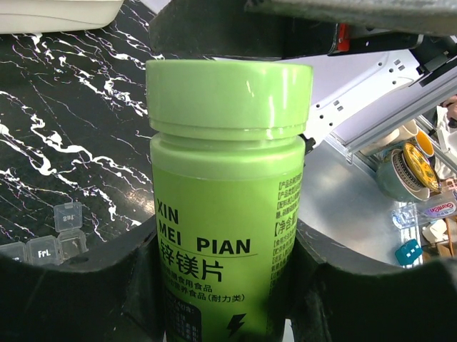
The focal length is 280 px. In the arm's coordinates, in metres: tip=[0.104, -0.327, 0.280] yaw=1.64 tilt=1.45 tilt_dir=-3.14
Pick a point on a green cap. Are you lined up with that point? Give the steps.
Green cap: at (218, 100)
Going straight down, the gripper lands at: (119, 288)
Error right in the picture ~ -0.047 m, after correcting for the viewing angle (in raw pixels, the point is right of the landing spot)
Error up in the picture ~ -0.015 m, after correcting for the viewing angle (in raw pixels, the point is above the landing spot)
Picture right, in the arm's axes = (cos(yaw), sin(yaw)) = (cos(1.64), sin(1.64)) = (-0.069, 0.998)
Picture up, in the arm's axes = (-sin(yaw), cos(yaw)) = (-0.998, -0.069)
Move = error right * picture right + error up * picture up = -0.047 * (-0.069, 0.998) + (-0.015) * (-0.998, -0.069) = (0.018, -0.046) m
New position = tip + move = (0.104, -0.327) + (0.018, -0.046) = (0.122, -0.373) m
Distance to move = sqrt(0.018**2 + (-0.046)**2) = 0.049 m
Lined up (within 0.02 m)? 0.049 >= 0.02, so no
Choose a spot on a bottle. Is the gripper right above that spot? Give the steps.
Bottle: at (227, 149)
Going straight down, the gripper lands at: (119, 288)
Error right in the picture ~ -0.040 m, after correcting for the viewing angle (in raw pixels, the point is right of the landing spot)
Error up in the picture ~ -0.021 m, after correcting for the viewing angle (in raw pixels, the point is above the landing spot)
Picture right, in the arm's axes = (cos(yaw), sin(yaw)) = (cos(1.64), sin(1.64)) = (-0.069, 0.998)
Picture up, in the arm's axes = (-sin(yaw), cos(yaw)) = (-0.998, -0.069)
Move = error right * picture right + error up * picture up = -0.040 * (-0.069, 0.998) + (-0.021) * (-0.998, -0.069) = (0.024, -0.038) m
New position = tip + move = (0.104, -0.327) + (0.024, -0.038) = (0.128, -0.365) m
Distance to move = sqrt(0.024**2 + (-0.038)**2) = 0.045 m
Lined up (within 0.02 m)? 0.045 >= 0.02, so no
